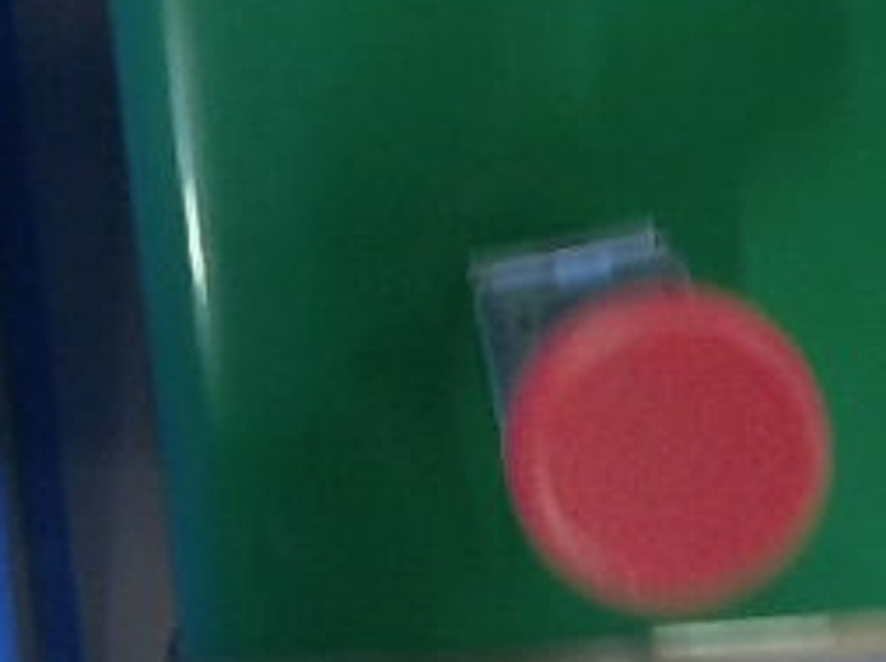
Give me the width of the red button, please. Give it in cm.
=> Around 4.2 centimetres
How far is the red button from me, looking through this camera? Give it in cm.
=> Around 21.1 centimetres
